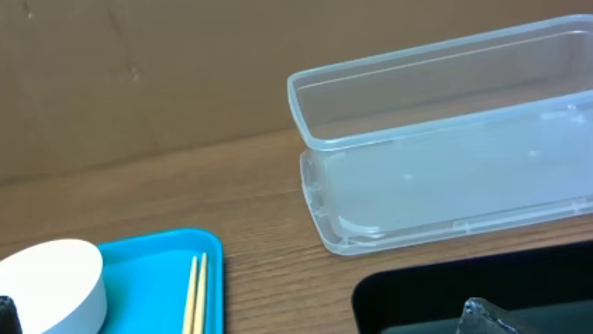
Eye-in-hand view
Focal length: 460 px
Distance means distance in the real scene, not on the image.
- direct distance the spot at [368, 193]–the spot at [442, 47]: 215 millimeters
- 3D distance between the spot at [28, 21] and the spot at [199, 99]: 233 millimeters
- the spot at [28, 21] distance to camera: 524 millimeters
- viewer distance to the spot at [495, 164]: 360 millimeters
